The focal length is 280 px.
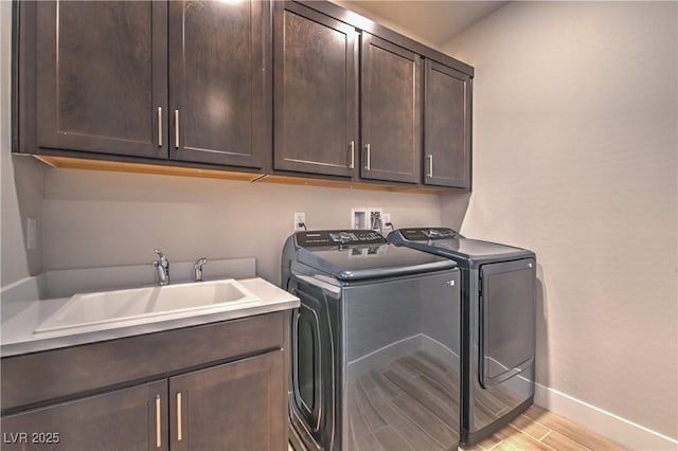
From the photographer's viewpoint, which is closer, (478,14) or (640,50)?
(640,50)

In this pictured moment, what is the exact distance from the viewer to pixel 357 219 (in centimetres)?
218

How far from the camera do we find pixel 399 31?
7.82ft

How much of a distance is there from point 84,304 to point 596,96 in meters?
2.87

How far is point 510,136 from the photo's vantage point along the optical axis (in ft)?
6.91

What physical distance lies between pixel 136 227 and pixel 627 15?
287 centimetres

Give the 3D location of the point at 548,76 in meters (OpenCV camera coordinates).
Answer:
(1.40, -1.00, 1.89)

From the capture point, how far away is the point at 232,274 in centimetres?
165

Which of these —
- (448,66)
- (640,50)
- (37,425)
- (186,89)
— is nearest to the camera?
(37,425)

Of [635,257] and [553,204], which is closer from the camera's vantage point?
[635,257]

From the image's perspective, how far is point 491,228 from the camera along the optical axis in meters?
2.24

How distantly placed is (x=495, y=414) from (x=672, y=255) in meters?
1.26

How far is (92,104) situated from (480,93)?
2489 millimetres

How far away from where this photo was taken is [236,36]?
1.34 meters

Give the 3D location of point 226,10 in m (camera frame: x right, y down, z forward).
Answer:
(-0.53, -1.00, 1.31)

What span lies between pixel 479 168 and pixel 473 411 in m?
1.72

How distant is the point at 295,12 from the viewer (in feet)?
4.94

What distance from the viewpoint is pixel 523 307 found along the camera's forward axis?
5.92 feet

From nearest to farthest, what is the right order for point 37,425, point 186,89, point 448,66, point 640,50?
point 37,425
point 186,89
point 640,50
point 448,66

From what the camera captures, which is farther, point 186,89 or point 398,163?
point 398,163

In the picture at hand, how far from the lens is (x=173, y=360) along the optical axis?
3.19ft

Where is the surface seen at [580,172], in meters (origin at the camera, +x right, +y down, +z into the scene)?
(1.51, -0.33, 1.76)

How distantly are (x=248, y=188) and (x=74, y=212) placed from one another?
0.81 m
